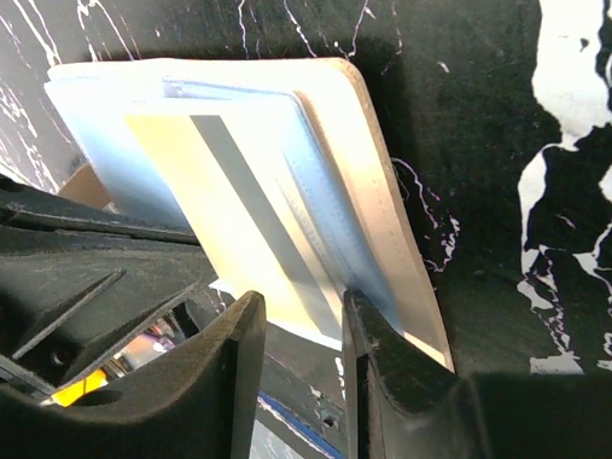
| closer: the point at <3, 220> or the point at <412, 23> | The point at <412, 23> |
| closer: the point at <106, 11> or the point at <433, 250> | The point at <433, 250> |
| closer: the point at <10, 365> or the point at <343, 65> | The point at <343, 65> |
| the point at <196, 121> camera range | 129 mm |
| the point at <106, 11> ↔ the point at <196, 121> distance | 60 mm |
